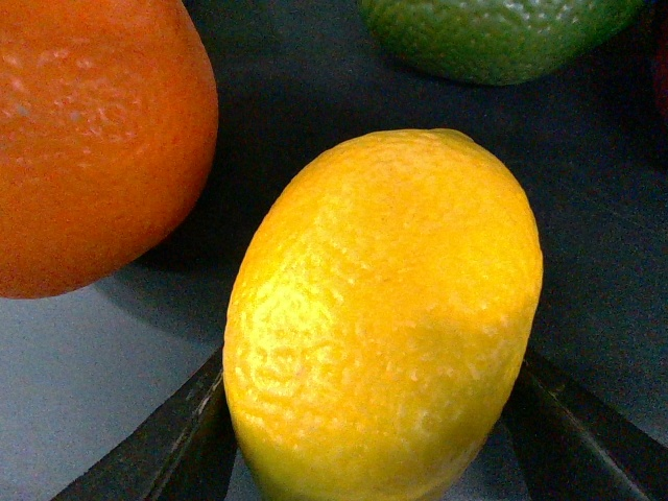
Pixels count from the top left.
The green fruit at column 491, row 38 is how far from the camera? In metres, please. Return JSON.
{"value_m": 0.095}

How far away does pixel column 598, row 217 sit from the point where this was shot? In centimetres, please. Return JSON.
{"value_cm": 12.6}

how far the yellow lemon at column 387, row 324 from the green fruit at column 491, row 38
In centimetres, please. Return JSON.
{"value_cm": 7.4}

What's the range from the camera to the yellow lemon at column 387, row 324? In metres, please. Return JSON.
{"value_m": 0.064}

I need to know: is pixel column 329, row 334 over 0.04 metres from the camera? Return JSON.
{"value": true}

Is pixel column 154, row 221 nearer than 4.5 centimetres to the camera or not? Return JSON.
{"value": false}

